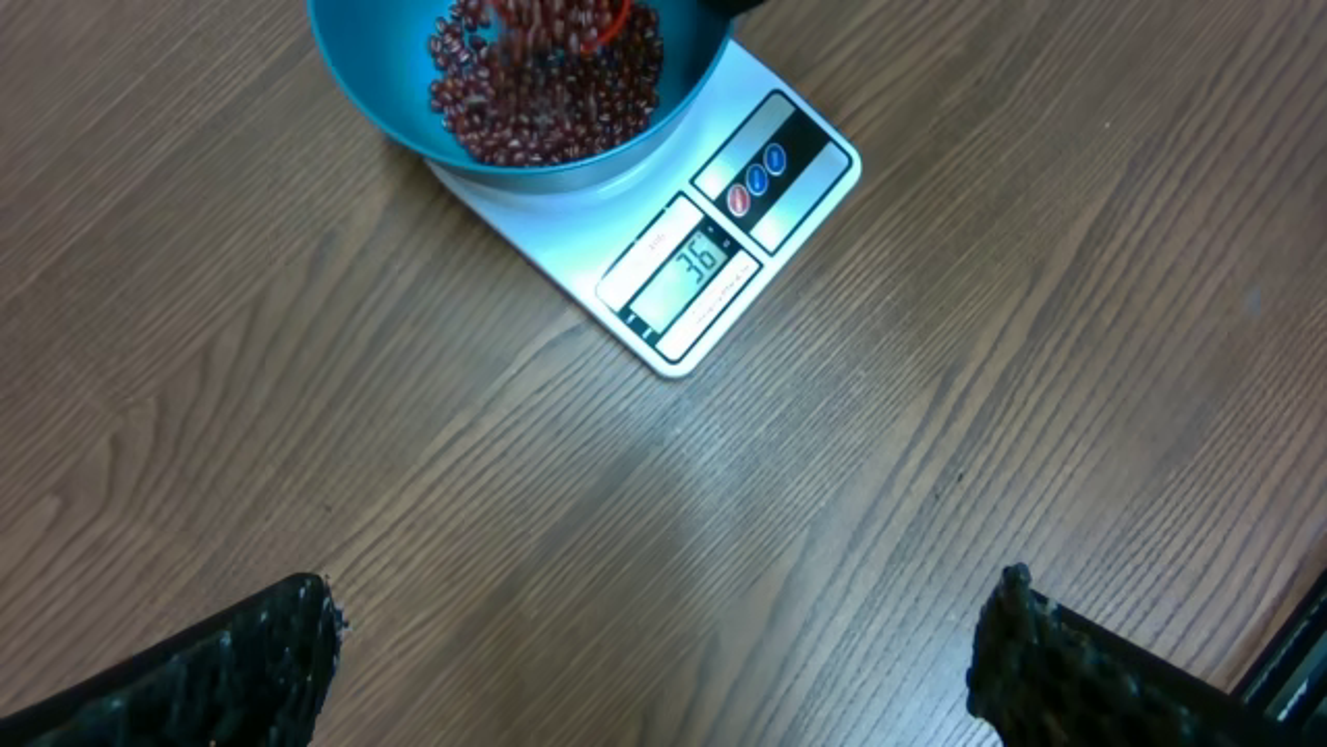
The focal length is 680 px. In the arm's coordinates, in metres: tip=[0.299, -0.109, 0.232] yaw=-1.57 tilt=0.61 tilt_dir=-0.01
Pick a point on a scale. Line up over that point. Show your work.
Scale: pixel (666, 241)
Going straight down, the gripper lands at: (659, 516)
Gap right in the image ≈ 0.002 m
Gap up in the image ≈ 0.132 m
Image right, in the arm's axes = (cos(yaw), sin(yaw)) = (cos(-1.57), sin(-1.57)) = (0.001, -1.000)
Image up, in the arm's axes = (-sin(yaw), cos(yaw)) = (1.000, 0.001)
Move = gap right · image right + gap up · image up = 0.002 · (0.001, -1.000) + 0.132 · (1.000, 0.001) = (0.132, -0.002) m
Goal = tip + move = (0.299, -0.109) + (0.132, -0.002) = (0.431, -0.111) m
Distance to move = √(0.132² + (-0.002)²) = 0.132 m
Lined up already (within 0.02 m)? 0.132 ≥ 0.02, so no
